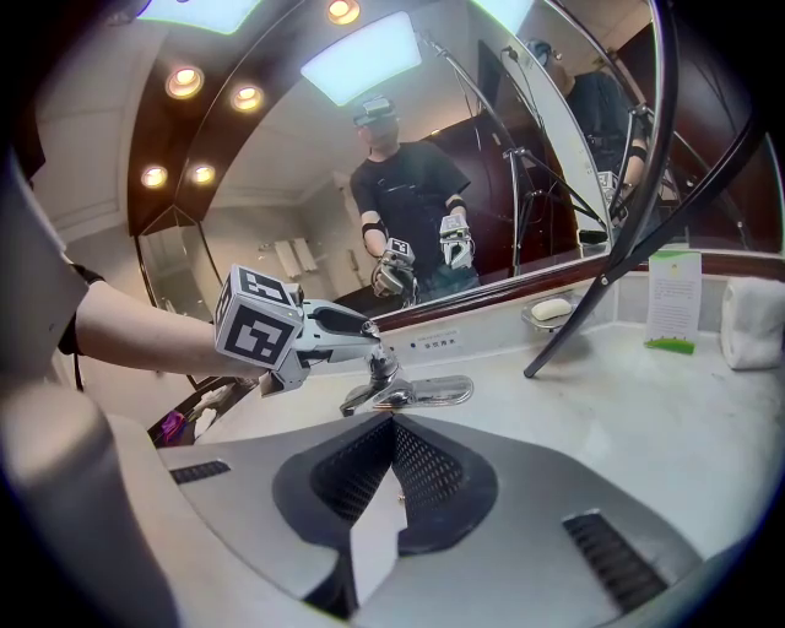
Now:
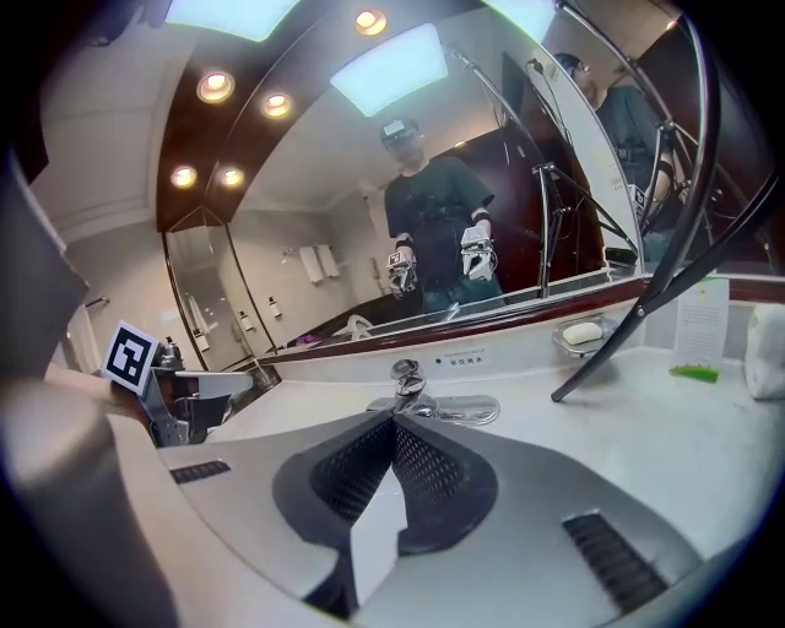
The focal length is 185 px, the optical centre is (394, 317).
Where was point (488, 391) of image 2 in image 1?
[463, 372]
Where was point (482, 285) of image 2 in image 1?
[460, 272]
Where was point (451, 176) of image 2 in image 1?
[427, 162]
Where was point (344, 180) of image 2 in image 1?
[318, 172]
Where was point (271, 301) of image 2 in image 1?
hidden
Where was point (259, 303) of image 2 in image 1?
hidden
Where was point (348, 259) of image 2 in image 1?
[326, 252]
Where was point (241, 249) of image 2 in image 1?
[215, 248]
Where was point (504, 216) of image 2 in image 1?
[480, 204]
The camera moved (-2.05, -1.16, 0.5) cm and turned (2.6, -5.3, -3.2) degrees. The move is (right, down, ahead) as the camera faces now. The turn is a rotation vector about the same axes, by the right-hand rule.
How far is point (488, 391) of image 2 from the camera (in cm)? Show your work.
Match in image 1: (463, 372)
Lens distortion: too large to triangulate
Depth by eye: about 30.9 cm
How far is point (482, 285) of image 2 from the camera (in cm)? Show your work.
Match in image 1: (460, 272)
Lens distortion: small
With the camera's turn undone = (460, 272) rotated by (-2.6, 5.3, 3.2) degrees = (482, 284)
Disparity in y = 284 - 285 = -1 px, too small to triangulate
Depth by eye: about 81.7 cm
